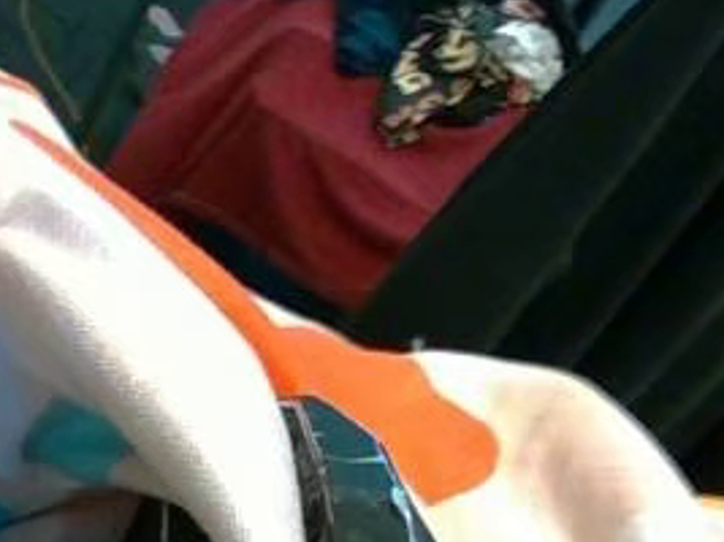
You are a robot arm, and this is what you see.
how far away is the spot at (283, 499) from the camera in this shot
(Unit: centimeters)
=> approx. 7.6 cm
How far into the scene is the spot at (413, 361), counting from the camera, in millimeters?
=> approx. 143 mm
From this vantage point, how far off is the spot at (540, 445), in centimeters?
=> approx. 13.6 cm
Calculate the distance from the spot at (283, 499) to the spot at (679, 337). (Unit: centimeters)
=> approx. 57.7 cm
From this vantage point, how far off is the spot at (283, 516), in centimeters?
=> approx. 7.5 cm
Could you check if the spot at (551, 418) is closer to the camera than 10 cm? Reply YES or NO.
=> NO
